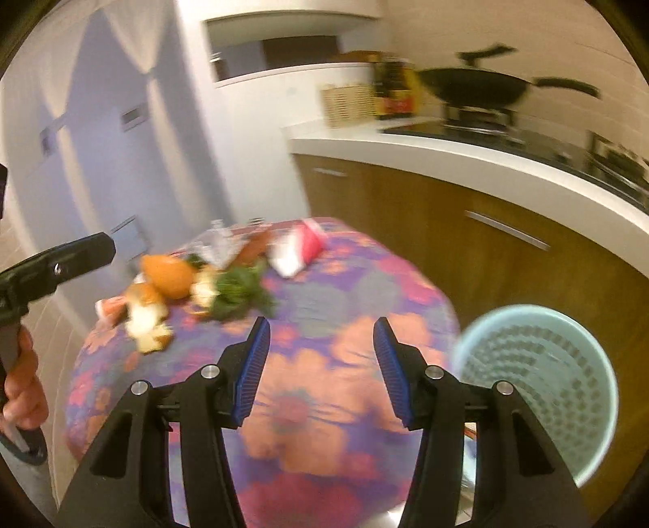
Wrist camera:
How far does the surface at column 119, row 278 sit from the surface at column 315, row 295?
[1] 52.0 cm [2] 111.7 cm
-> 2
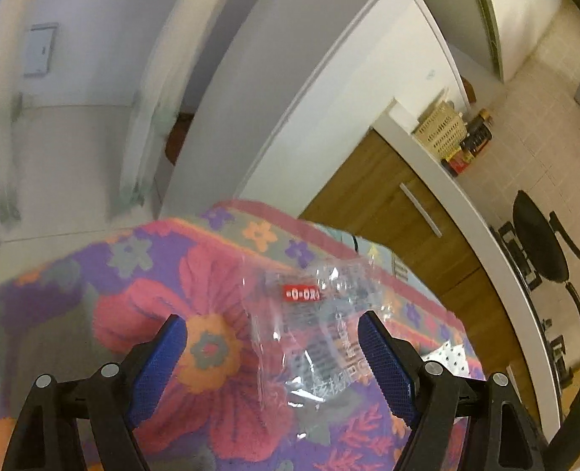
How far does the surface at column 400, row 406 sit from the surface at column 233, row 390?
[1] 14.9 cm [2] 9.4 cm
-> 2
